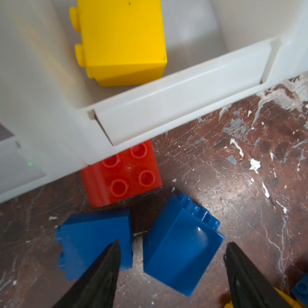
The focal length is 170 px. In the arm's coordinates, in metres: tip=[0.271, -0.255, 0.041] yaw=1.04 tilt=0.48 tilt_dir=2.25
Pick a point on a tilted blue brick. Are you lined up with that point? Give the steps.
Tilted blue brick: at (180, 241)
Spot straight below the gripper: (170, 251)
Offset right in the image ≈ 0.006 m
Offset up in the image ≈ 0.006 m
Image right, in the arm's axes = (cos(yaw), sin(yaw)) = (cos(1.04), sin(1.04)) = (0.506, 0.862)
Image up, in the arm's axes = (-sin(yaw), cos(yaw)) = (-0.862, 0.506)
Move = offset right · image right + offset up · image up = 0.006 · (0.506, 0.862) + 0.006 · (-0.862, 0.506) = (-0.002, 0.008) m
Target = tip + move = (0.271, -0.255) + (-0.002, 0.008) = (0.269, -0.247) m
Length of the move = √((-0.002)² + 0.008²) = 0.008 m
Lined up (within 0.02 m)? 0.008 < 0.02, so yes
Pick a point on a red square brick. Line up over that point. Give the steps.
Red square brick: at (123, 174)
Spot straight below the gripper: (170, 251)
Offset right in the image ≈ -0.026 m
Offset up in the image ≈ 0.040 m
Image right, in the arm's axes = (cos(yaw), sin(yaw)) = (cos(1.04), sin(1.04)) = (0.506, 0.862)
Image up, in the arm's axes = (-sin(yaw), cos(yaw)) = (-0.862, 0.506)
Move = offset right · image right + offset up · image up = -0.026 · (0.506, 0.862) + 0.040 · (-0.862, 0.506) = (-0.048, -0.002) m
Target = tip + move = (0.271, -0.255) + (-0.048, -0.002) = (0.223, -0.257) m
Length of the move = √((-0.048)² + (-0.002)²) = 0.048 m
Lined up already (within 0.02 m)? 0.048 ≥ 0.02, so no
